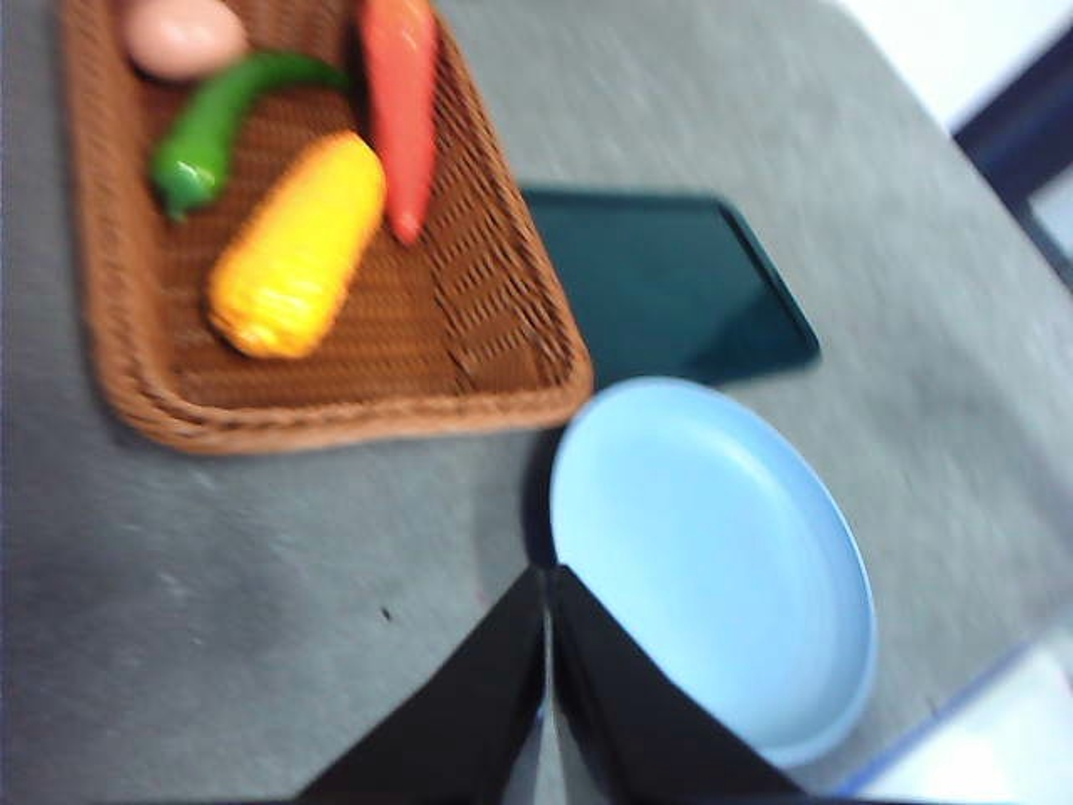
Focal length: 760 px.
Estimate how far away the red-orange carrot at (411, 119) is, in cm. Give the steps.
Real size ~ 3.4 cm
Endpoints: (372, 123), (434, 118)
Size in the image = sqrt((434 - 372)**2 + (123 - 118)**2) = 62 px
Distance from the camera = focal length * real size / size in the image = 760 * 3.4 / 62 = 41.7 cm
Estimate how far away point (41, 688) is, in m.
0.25
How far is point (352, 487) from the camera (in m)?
0.34
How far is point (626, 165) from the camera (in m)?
0.58
